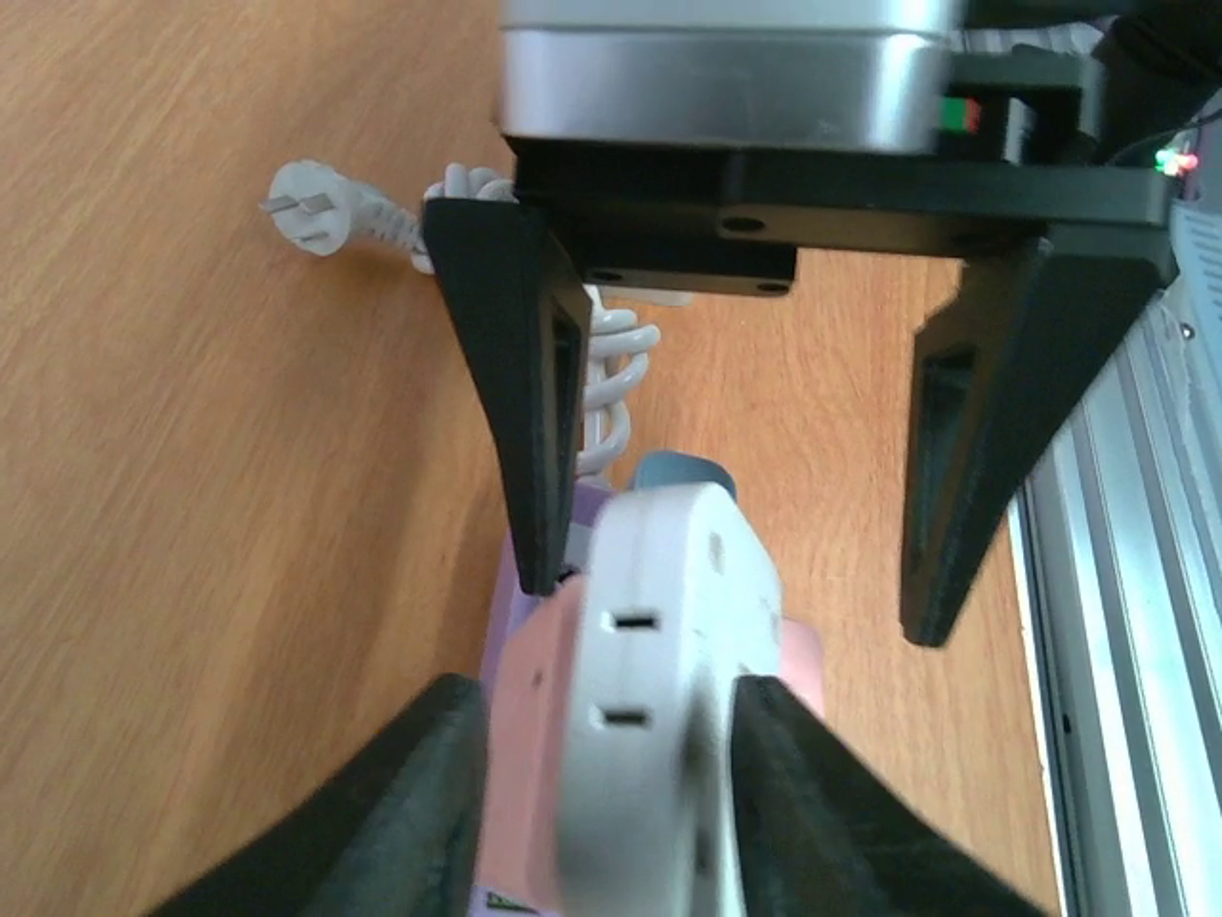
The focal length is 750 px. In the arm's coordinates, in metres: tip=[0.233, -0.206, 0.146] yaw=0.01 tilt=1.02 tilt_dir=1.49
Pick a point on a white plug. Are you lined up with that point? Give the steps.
White plug: at (678, 652)
Going straight down, the gripper lands at: (607, 722)
Gap right in the picture ≈ 0.009 m
Gap up in the picture ≈ 0.008 m
Picture right, in the arm's axes = (cos(yaw), sin(yaw)) = (cos(0.01), sin(0.01)) = (1.000, 0.010)
Picture up, in the arm's axes = (-sin(yaw), cos(yaw)) = (-0.010, 1.000)
Move = gap right × picture right + gap up × picture up = 0.009 × (1.000, 0.010) + 0.008 × (-0.010, 1.000) = (0.009, 0.008) m
Goal = tip + move = (0.233, -0.206) + (0.009, 0.008) = (0.242, -0.198) m
Length of the move = √(0.009² + 0.008²) = 0.012 m
Lined up (within 0.02 m)? 0.012 < 0.02, so yes
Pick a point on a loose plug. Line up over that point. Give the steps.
Loose plug: at (310, 203)
Going straight down, the gripper lands at: (607, 722)
Gap right in the picture ≈ -0.098 m
Gap up in the picture ≈ 0.199 m
Picture right, in the arm's axes = (cos(yaw), sin(yaw)) = (cos(0.01), sin(0.01)) = (1.000, 0.010)
Picture up, in the arm's axes = (-sin(yaw), cos(yaw)) = (-0.010, 1.000)
Move = gap right × picture right + gap up × picture up = -0.098 × (1.000, 0.010) + 0.199 × (-0.010, 1.000) = (-0.100, 0.198) m
Goal = tip + move = (0.233, -0.206) + (-0.100, 0.198) = (0.133, -0.008) m
Length of the move = √((-0.100)² + 0.198²) = 0.222 m
Lined up to begin with (within 0.02 m)? 0.222 ≥ 0.02, so no
